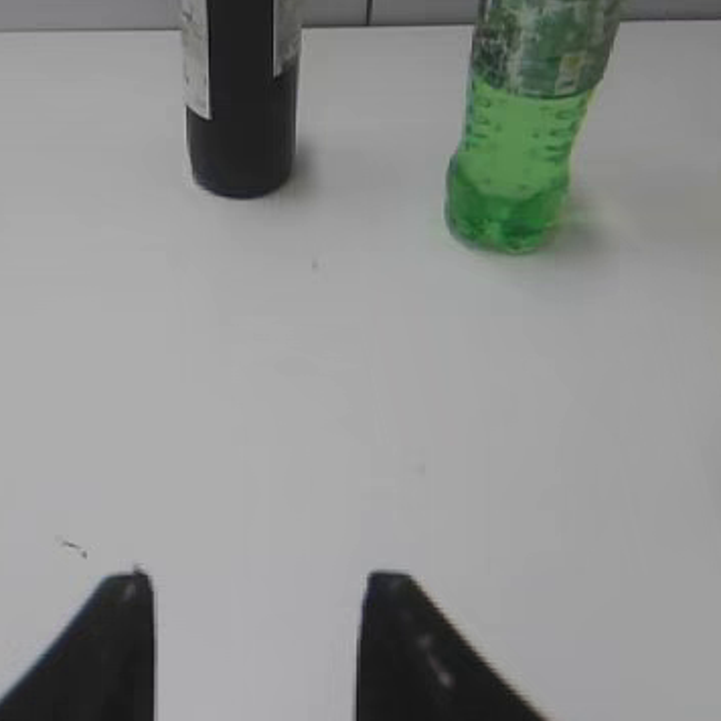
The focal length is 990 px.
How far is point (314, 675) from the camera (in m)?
0.344
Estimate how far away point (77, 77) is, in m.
0.600
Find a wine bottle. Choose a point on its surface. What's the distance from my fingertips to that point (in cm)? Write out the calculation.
Where the fingertips would meet: pixel (255, 653), depth ≈ 12.0 cm
Wine bottle: pixel (239, 47), depth ≈ 47.2 cm
Forward = object depth − fingertip depth = 47.2 − 12.0 = 35.2 cm
Right of the fingertips ≈ -0.1 cm
Down from the fingertips ≈ -19.2 cm
Straight-line distance = √(forward² + right² + down²) = √(35.2² + (-0.1)² + (-19.2)²) = 40.1 cm
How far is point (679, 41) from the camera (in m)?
0.645
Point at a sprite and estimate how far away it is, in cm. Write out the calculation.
Pixel: (529, 102)
Opposite edges: (469, 71), (595, 94)
Apparent span = √((595 − 469)² + (94 − 71)²) = 128 px
Actual span ≈ 5.6 cm
Distance from the camera = focal length × actual span / apparent span = 990 × 5.6 / 128 = 43.3 cm
